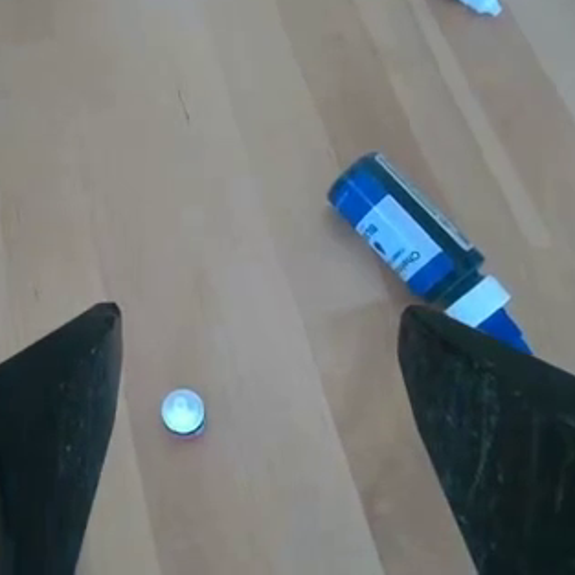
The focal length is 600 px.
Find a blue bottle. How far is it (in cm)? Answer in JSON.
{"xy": [410, 248], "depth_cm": 28.1}
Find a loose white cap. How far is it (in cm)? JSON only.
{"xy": [182, 408], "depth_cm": 25.1}
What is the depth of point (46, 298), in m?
0.306
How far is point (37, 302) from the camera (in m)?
0.306
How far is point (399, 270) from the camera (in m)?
0.289
